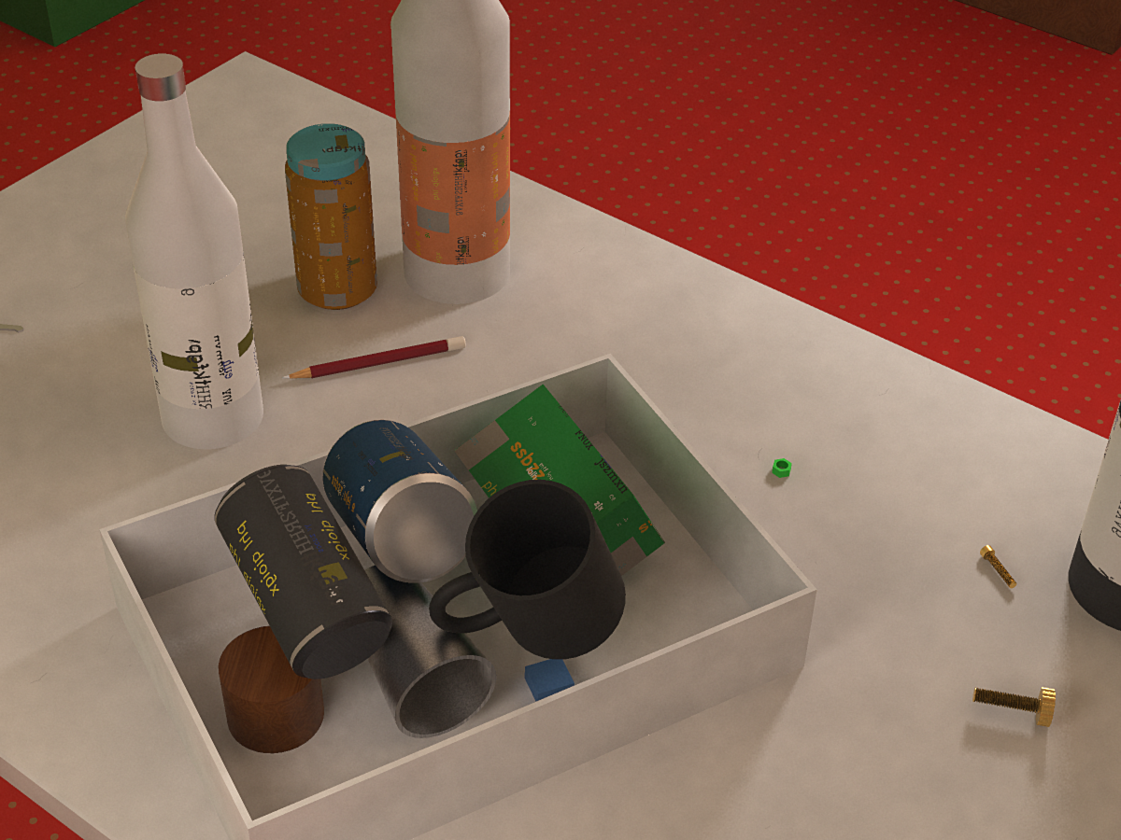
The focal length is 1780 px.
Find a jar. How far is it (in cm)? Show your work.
Position in the image: (331, 216)
Edges: (324, 123), (336, 309)
Apparent size = sqrt((336 - 324)**2 + (309 - 123)**2) = 186 px
Real size ~ 14.9 cm
Distance from the camera = focal length * real size / apparent size = 1780 * 14.9 / 186 = 142.6 cm
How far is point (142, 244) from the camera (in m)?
1.195
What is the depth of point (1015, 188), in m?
2.693
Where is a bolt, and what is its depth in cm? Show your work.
Position in the image: (1021, 702)
Edges: (973, 695), (1054, 708)
Apparent size = sqrt((1054 - 973)**2 + (708 - 695)**2) = 82 px
Real size ~ 5.0 cm
Distance from the camera = focal length * real size / apparent size = 1780 * 5.0 / 82 = 108.5 cm
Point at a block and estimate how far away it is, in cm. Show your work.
Position in the image: (547, 678)
Edges: (527, 685), (566, 669)
Apparent size = sqrt((566 - 527)**2 + (685 - 669)**2) = 42 px
Real size ~ 2.7 cm
Distance from the camera = focal length * real size / apparent size = 1780 * 2.7 / 42 = 114.4 cm
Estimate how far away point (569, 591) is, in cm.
103.5
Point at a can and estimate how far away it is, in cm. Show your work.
Position in the image: (302, 571)
Edges: (251, 473), (354, 667)
Apparent size = sqrt((354 - 251)**2 + (667 - 473)**2) = 220 px
Real size ~ 13.4 cm
Distance from the camera = focal length * real size / apparent size = 1780 * 13.4 / 220 = 108.4 cm
